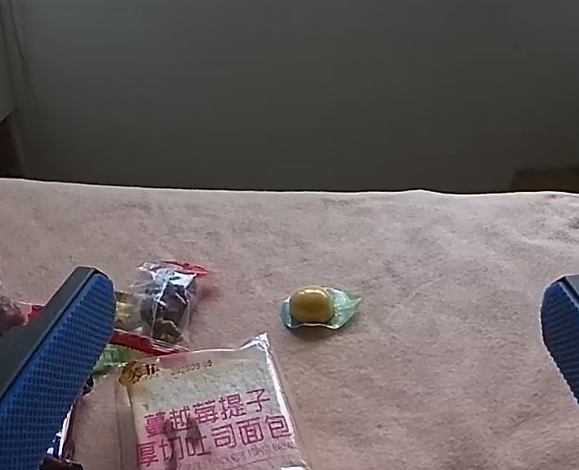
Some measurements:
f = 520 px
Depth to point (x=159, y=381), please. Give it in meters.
0.255 meters
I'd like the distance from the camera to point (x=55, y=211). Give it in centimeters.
42.2 centimeters
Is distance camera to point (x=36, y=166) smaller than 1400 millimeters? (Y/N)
Y
